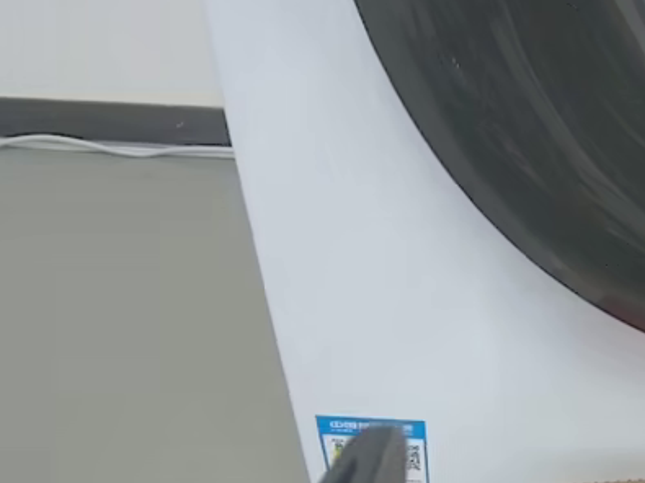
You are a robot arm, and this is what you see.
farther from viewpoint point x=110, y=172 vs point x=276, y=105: point x=110, y=172
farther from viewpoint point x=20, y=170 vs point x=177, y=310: point x=20, y=170
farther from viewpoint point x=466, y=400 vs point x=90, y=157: point x=90, y=157
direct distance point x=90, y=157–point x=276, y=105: 30.8 inches
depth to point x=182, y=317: 33.5 inches
